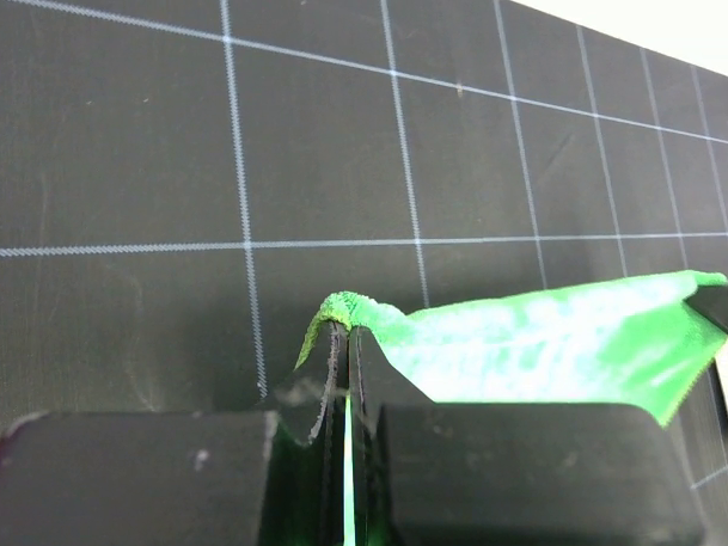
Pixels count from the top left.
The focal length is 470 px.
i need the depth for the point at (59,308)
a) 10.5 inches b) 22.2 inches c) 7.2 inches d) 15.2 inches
c
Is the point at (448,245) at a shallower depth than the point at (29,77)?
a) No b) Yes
a
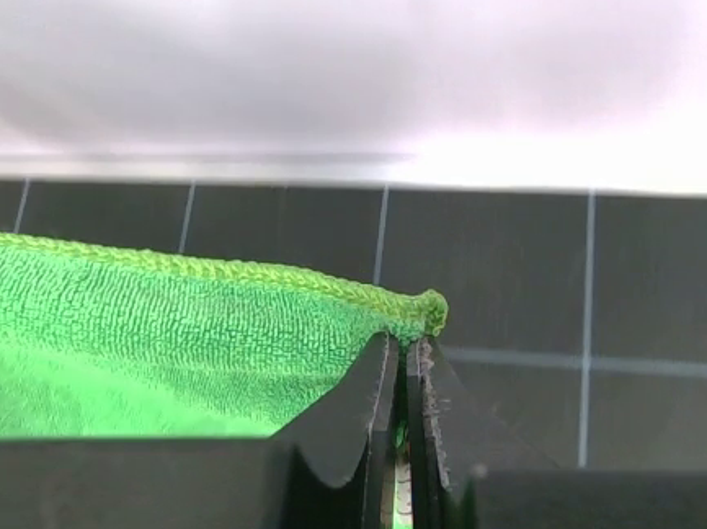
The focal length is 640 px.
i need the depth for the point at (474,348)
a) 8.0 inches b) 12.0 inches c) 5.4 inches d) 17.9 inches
b
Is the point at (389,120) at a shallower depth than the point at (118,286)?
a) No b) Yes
a
